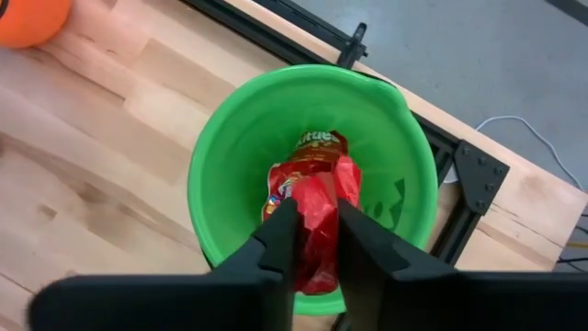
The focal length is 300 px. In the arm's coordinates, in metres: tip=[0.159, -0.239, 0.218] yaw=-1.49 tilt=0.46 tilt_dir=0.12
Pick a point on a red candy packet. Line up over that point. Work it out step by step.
Red candy packet: pixel (317, 216)
Spot straight below the gripper: (321, 214)
Gap right in the picture ≈ -0.003 m
Gap up in the picture ≈ 0.000 m
Picture right, in the arm's axes = (cos(yaw), sin(yaw)) = (cos(-1.49), sin(-1.49)) = (0.081, -0.997)
Picture up, in the arm's axes = (-sin(yaw), cos(yaw)) = (0.997, 0.081)
Move = gap right × picture right + gap up × picture up = -0.003 × (0.081, -0.997) + 0.000 × (0.997, 0.081) = (0.000, 0.003) m
Goal = tip + move = (0.159, -0.239) + (0.000, 0.003) = (0.159, -0.236) m
Length of the move = √(0.000² + 0.003²) = 0.003 m
Lined up to begin with (within 0.02 m)? 0.003 < 0.02, so yes
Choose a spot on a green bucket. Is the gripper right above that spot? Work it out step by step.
Green bucket: pixel (221, 138)
Spot straight below the gripper: (321, 214)
Gap right in the picture ≈ -0.063 m
Gap up in the picture ≈ 0.045 m
Picture right, in the arm's axes = (cos(yaw), sin(yaw)) = (cos(-1.49), sin(-1.49)) = (0.081, -0.997)
Picture up, in the arm's axes = (-sin(yaw), cos(yaw)) = (0.997, 0.081)
Move = gap right × picture right + gap up × picture up = -0.063 × (0.081, -0.997) + 0.045 × (0.997, 0.081) = (0.040, 0.066) m
Goal = tip + move = (0.159, -0.239) + (0.040, 0.066) = (0.199, -0.173) m
Length of the move = √(0.040² + 0.066²) = 0.077 m
Lined up (within 0.02 m)? 0.077 ≥ 0.02, so no
